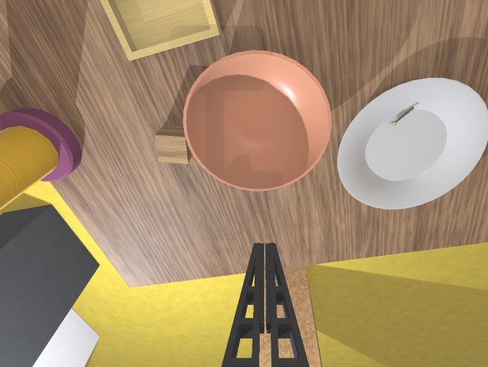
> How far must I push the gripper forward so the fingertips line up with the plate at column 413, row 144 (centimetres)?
~18.9 centimetres
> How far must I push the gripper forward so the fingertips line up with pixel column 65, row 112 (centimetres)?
~19.6 centimetres
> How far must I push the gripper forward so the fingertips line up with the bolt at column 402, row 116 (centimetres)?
~18.3 centimetres
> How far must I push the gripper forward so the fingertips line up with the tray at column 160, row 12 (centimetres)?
~19.5 centimetres
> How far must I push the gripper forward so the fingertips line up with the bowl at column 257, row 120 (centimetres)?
~19.0 centimetres
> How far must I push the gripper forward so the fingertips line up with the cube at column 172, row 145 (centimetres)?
~16.2 centimetres
